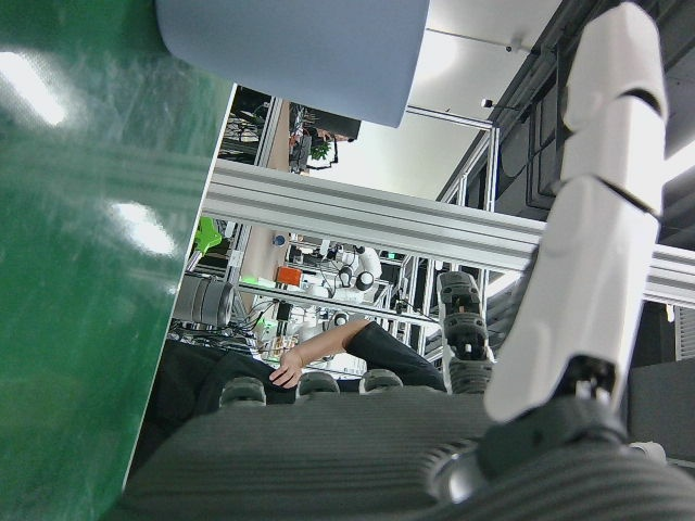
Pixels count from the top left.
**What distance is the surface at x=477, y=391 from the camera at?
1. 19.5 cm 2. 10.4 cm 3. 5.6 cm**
1

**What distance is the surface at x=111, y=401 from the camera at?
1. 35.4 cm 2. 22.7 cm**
2

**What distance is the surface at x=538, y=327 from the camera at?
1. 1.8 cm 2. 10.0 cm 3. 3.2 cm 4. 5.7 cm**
2

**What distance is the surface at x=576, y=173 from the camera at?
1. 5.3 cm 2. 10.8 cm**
2

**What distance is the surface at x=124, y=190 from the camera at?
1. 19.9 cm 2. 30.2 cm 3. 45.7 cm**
1

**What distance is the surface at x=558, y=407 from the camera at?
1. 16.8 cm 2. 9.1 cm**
2

